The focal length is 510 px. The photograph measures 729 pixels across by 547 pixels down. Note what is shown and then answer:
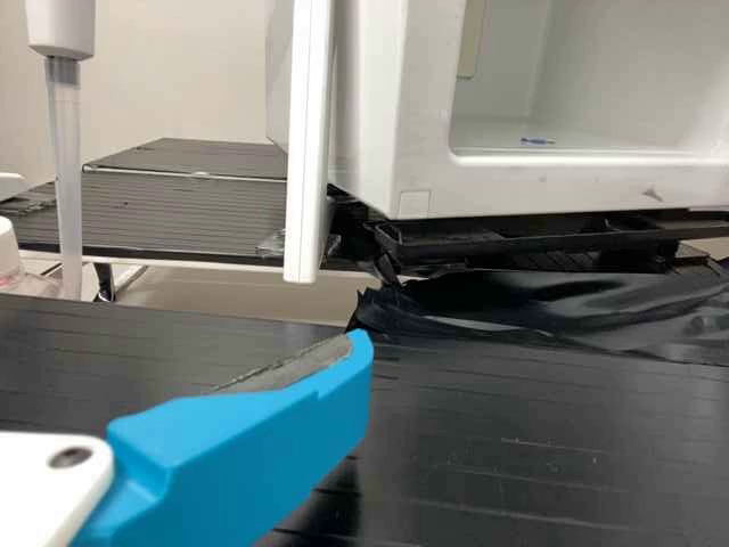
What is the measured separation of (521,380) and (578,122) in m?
0.392

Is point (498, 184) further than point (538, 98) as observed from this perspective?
No

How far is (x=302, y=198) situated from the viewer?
30.7 centimetres

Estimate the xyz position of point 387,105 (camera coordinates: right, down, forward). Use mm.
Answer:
(13, -92, 283)

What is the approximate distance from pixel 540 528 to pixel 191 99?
1.158m

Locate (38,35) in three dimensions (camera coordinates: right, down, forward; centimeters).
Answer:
(-17.2, -12.5, 27.1)

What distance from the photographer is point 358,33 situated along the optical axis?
11.56 inches

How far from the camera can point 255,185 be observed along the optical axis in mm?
582

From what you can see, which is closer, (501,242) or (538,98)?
(501,242)

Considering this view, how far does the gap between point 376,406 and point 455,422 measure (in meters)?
0.034

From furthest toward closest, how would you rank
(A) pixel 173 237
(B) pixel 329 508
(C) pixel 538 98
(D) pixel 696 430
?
(C) pixel 538 98
(A) pixel 173 237
(D) pixel 696 430
(B) pixel 329 508

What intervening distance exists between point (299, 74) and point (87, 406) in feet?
0.659

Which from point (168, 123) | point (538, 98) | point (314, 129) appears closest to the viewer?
point (314, 129)

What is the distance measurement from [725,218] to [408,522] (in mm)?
399

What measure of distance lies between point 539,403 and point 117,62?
1183 mm

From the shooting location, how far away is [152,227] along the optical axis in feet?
1.374

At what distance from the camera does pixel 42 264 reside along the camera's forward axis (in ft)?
1.184

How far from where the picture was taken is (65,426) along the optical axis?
19.4 centimetres

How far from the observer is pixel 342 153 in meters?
0.337

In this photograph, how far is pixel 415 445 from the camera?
20.1cm

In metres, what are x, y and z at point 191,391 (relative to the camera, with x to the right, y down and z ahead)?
(-0.073, 0.050, 0.219)

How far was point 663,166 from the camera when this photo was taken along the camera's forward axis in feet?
1.184

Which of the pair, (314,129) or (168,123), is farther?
(168,123)
